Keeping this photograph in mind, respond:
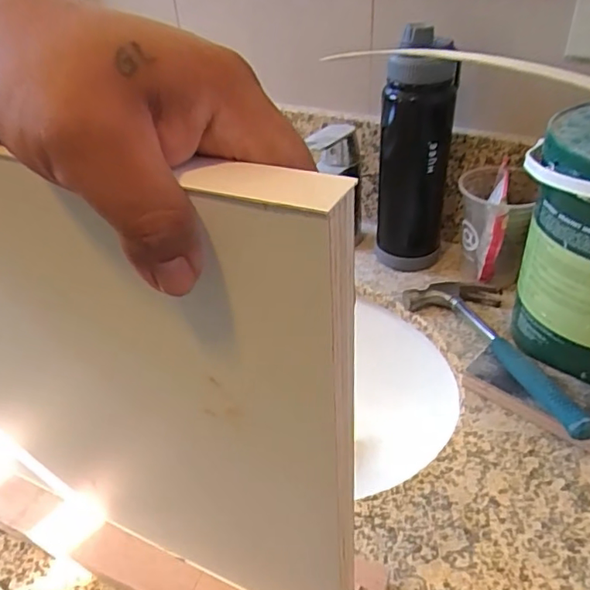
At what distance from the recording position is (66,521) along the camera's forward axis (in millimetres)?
413

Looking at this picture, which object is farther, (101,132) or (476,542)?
(476,542)

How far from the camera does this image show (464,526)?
0.410 metres

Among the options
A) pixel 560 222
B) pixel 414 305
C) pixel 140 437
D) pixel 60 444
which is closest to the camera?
pixel 140 437

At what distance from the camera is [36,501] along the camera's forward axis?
1.403 ft

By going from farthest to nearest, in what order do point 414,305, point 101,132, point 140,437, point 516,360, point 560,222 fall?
point 414,305 → point 516,360 → point 560,222 → point 140,437 → point 101,132

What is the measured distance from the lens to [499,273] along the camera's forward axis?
0.642 meters

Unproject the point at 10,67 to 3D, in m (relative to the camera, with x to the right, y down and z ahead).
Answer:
(-0.083, -0.066, 0.157)

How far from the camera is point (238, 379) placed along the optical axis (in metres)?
0.223

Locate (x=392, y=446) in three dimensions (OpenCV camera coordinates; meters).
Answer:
(0.124, 0.192, 0.680)

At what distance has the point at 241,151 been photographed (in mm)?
175

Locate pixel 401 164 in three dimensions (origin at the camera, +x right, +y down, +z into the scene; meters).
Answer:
(0.126, -0.154, 0.636)

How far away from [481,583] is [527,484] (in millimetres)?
95

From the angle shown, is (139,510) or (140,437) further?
(139,510)

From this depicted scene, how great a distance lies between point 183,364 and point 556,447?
0.365 metres

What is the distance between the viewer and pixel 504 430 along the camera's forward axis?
477 millimetres

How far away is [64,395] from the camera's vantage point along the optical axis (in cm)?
33.5

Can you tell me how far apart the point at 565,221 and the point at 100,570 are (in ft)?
1.474

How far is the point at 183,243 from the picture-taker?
169 millimetres

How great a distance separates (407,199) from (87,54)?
21.08 inches

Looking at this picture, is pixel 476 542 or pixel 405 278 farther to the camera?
pixel 405 278

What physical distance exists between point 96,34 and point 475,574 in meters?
0.399

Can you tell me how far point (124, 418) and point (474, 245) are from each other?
447mm
